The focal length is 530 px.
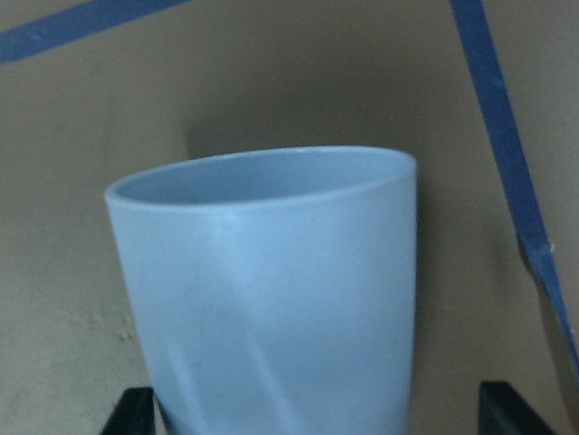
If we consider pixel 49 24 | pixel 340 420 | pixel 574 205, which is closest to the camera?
pixel 340 420

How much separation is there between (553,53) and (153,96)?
133 mm

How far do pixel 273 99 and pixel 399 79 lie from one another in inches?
1.65

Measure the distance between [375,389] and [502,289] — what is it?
0.260 ft

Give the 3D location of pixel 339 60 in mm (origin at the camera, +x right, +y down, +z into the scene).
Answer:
(16, -51, 174)

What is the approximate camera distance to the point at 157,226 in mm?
119

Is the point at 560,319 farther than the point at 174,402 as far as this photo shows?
Yes

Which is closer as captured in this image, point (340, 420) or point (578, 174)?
point (340, 420)

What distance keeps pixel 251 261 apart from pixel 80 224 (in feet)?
0.290

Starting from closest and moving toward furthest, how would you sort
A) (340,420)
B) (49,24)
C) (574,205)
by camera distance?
1. (340,420)
2. (49,24)
3. (574,205)

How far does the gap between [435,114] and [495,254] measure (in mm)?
53

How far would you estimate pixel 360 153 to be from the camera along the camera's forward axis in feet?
0.550

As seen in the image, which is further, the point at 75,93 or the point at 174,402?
the point at 75,93

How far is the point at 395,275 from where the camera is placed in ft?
0.441

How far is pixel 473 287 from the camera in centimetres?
19.0

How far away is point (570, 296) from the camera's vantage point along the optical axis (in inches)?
7.59

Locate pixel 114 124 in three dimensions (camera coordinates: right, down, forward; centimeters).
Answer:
(-5.8, -3.0, 17.3)

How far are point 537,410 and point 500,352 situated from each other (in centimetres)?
2.7

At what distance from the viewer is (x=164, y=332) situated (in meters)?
0.128

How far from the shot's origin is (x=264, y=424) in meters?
0.127

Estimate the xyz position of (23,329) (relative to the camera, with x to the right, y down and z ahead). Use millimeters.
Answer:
(-92, 39, 182)

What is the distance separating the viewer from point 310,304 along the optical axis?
0.389 ft

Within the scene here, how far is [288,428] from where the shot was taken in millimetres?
127
